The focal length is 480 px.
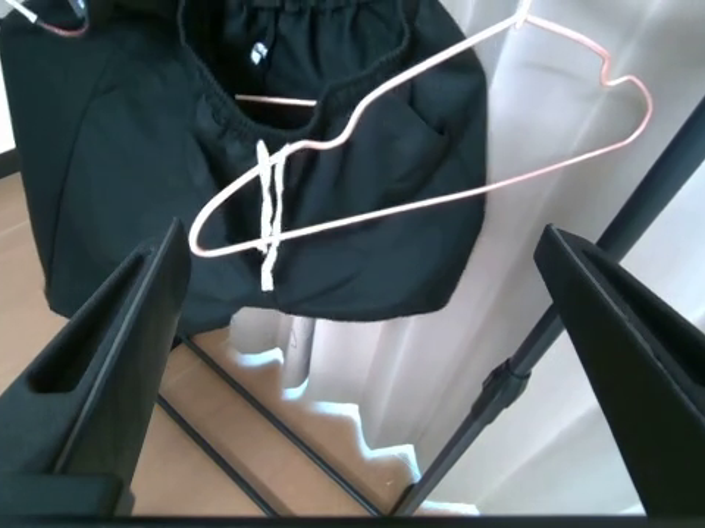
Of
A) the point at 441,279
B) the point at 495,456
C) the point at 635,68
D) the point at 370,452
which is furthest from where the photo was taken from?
the point at 370,452

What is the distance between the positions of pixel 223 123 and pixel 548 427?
750mm

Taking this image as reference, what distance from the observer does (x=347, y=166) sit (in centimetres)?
46.9

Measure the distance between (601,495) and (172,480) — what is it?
0.916 metres

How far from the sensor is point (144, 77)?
402 mm

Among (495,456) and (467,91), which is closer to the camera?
(467,91)

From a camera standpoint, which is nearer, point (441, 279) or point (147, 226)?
point (147, 226)

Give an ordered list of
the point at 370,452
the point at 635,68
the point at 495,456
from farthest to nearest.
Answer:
the point at 370,452 > the point at 495,456 > the point at 635,68

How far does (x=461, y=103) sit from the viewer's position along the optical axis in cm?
45.0

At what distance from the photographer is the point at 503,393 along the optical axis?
1.453 feet

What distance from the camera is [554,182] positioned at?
0.554 m

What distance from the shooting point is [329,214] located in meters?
0.498

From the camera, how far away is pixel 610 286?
0.379 feet

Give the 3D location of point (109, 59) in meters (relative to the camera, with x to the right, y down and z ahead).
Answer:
(-0.210, -0.176, 0.391)

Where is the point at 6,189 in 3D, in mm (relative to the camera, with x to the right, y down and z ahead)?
(-1286, -275, 1658)

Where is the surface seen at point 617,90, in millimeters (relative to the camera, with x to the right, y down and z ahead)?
(242, -160, 441)

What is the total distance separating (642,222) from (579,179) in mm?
272

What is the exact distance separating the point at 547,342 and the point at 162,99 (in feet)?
1.275

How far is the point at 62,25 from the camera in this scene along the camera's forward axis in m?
0.367

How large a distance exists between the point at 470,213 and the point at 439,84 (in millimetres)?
182

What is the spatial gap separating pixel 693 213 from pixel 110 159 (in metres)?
0.548

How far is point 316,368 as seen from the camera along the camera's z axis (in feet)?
3.767

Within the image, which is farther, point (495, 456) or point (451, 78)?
point (495, 456)
